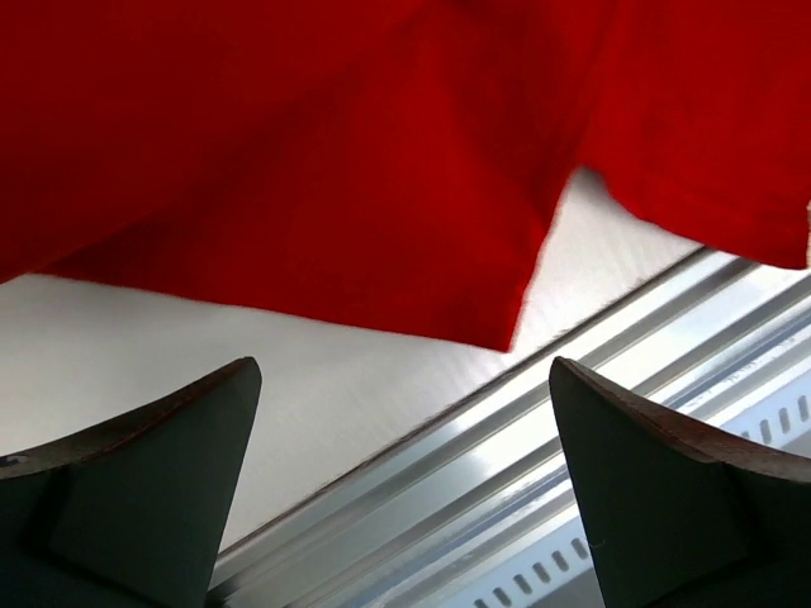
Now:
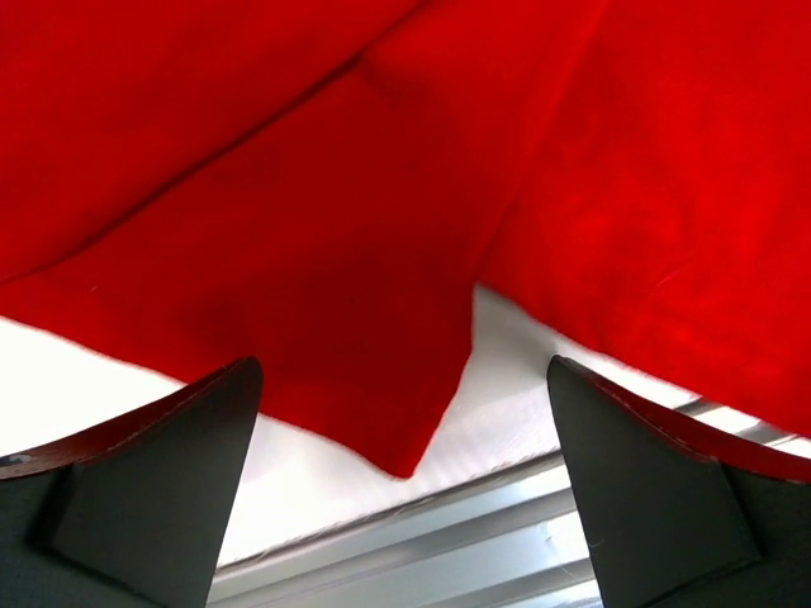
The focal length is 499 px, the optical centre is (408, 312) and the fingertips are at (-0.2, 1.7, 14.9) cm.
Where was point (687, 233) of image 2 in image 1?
[690, 117]
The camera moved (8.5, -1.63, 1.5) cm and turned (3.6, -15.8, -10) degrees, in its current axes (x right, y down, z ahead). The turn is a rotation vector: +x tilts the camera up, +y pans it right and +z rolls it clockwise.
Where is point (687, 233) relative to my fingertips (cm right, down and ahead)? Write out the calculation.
Same point in image 1: (690, 117)
Lens distortion: small
With the camera's turn undone = (690, 117) rotated by (-3.6, 15.8, 10) degrees = (939, 186)
Parallax in x = 939 - 687 = 252 px
Pixels from centre = 939 - 408 = 531 px
Depth = (focal length * move right - pixels from centre * move ahead) / parallax = (499 * 8.5 - 531 * 1.5) / 252 = (4241.5 - 796.5) / 252 = 3445 / 252 = 13.7 cm
Right of the camera = (x - centre x) * depth / focal length = (687 - 408) * 13.7 / 499 = 7.7 cm
Down from the camera = (y - centre y) * depth / focal length = (233 - 312) * 13.7 / 499 = -2.2 cm
Offset = (right, down, depth) - fingertips = (7.7, -2.2, 13.7) - (-0.2, 1.7, 14.9) = (7.9, -3.9, -1.2) cm
Between the fingers? no
